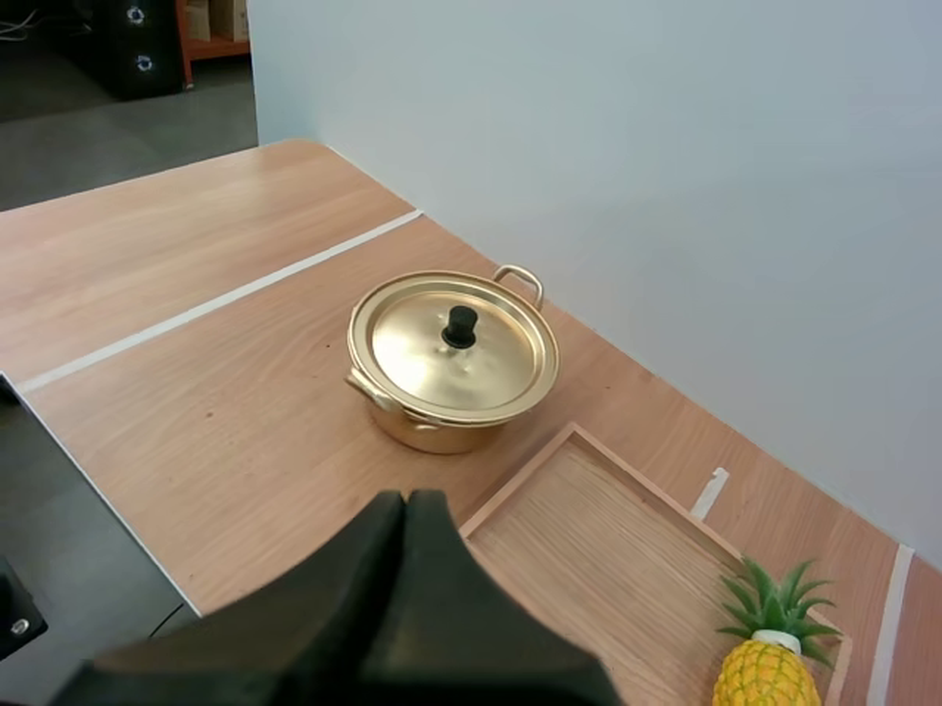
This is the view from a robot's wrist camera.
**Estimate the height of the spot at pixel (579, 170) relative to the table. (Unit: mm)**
151 millimetres

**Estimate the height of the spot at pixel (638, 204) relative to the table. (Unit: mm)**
151 millimetres

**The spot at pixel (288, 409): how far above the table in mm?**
0 millimetres

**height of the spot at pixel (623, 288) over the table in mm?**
67 millimetres

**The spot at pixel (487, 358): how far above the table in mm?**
73 millimetres

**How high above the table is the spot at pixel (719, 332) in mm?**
84 millimetres

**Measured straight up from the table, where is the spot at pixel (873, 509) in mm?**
15 millimetres

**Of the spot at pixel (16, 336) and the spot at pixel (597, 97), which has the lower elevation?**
the spot at pixel (16, 336)

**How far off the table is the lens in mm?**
391 millimetres

